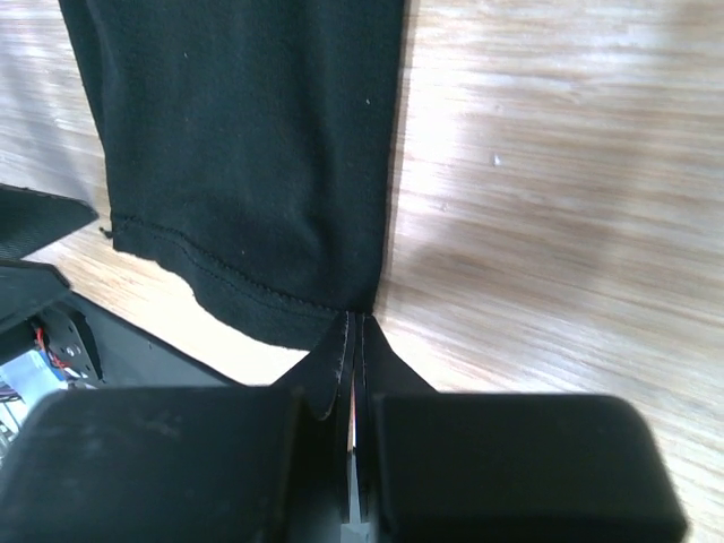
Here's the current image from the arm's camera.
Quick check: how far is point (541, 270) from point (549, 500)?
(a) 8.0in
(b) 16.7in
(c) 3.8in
(c)
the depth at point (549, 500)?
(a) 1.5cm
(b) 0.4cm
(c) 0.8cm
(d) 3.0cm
(d)
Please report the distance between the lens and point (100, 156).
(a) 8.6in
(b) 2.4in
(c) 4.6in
(a)
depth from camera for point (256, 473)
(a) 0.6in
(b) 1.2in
(b)
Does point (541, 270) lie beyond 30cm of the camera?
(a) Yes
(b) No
(b)
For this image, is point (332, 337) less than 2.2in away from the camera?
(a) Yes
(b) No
(b)
